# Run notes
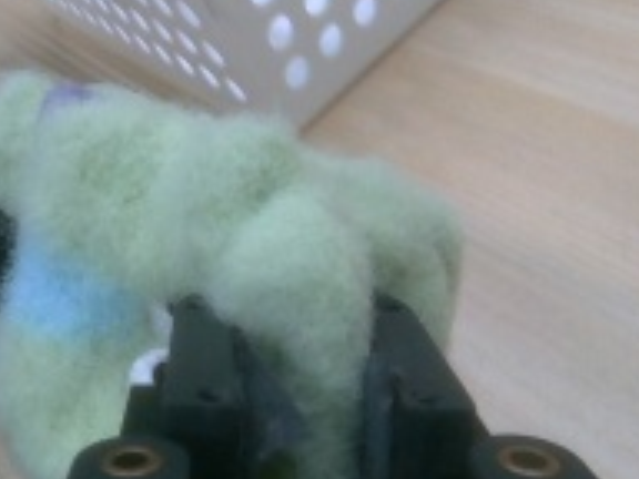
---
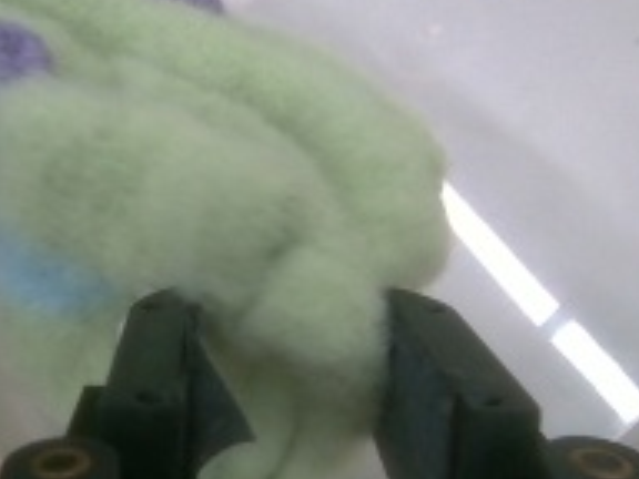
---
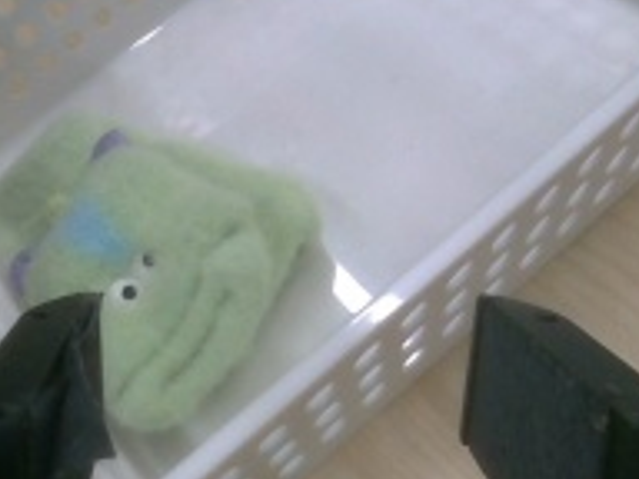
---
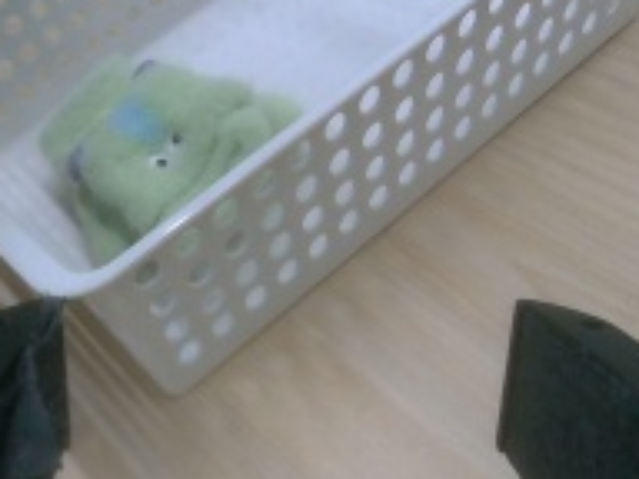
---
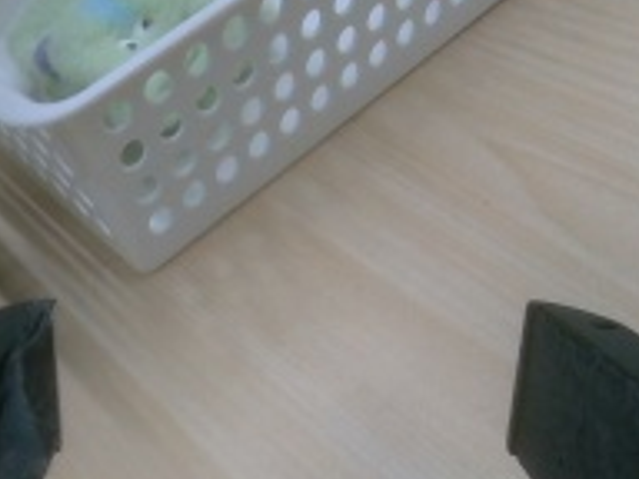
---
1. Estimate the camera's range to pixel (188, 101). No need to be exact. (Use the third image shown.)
Its depth is about 12 inches.
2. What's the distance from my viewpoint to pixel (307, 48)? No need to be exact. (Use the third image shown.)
Around 12 inches.
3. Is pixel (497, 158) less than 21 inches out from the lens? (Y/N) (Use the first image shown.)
Y
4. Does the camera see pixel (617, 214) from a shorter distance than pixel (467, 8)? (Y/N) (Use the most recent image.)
Y
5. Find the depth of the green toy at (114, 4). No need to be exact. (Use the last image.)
It's roughly 11 inches from the lens.
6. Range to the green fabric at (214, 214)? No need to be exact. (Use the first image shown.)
The depth is 4 inches.
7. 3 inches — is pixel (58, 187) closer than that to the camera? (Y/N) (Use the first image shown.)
N
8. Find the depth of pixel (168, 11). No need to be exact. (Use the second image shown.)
Close to 5 inches.
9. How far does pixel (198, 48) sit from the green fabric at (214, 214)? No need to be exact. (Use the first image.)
Around 6 inches.
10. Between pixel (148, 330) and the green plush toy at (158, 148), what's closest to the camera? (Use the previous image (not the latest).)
Pixel (148, 330) is the nearer one.
